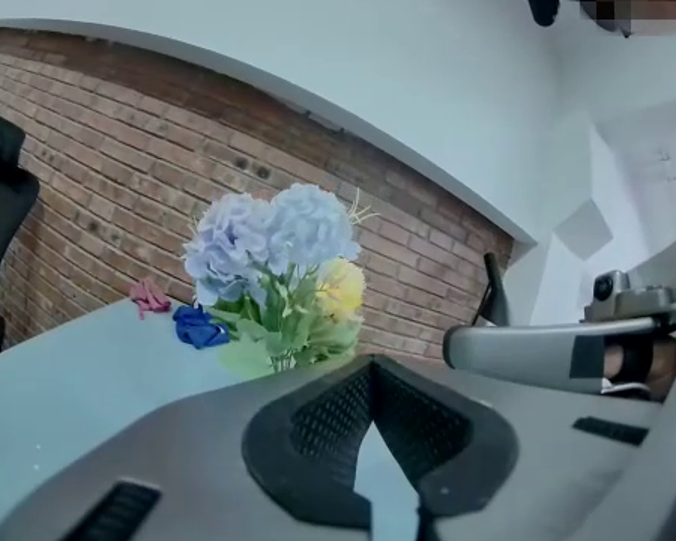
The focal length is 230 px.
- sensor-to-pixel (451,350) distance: 10.9 cm
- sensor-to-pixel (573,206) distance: 59.9 cm
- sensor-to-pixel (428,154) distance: 58.3 cm
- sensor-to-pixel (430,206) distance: 75.5 cm
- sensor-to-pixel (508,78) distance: 61.6 cm
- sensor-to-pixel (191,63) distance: 51.1 cm
